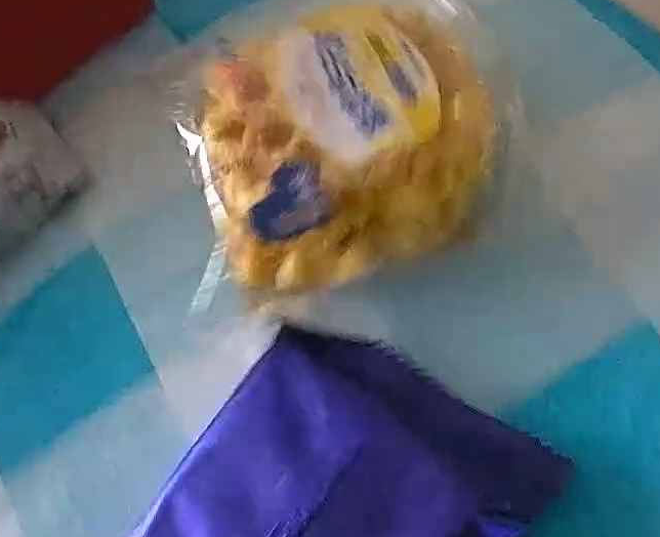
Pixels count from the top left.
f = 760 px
The distance between the lens and the spot at (408,37) is 19.6cm.
The spot at (375,166) lies at roughly 17.7cm from the camera.
The Euclidean distance from the spot at (527,47) to the spot at (642,57) measures 3.5cm.
The camera is separated from the spot at (504,184) by 20.2cm.
In this image, the depth of the spot at (642,57) is roughly 21.3cm.
Looking at the spot at (527,47) and the spot at (659,498), what sits nearer the lens is the spot at (659,498).
Along the camera's viewing axis, the spot at (63,12) is 25.8cm out.
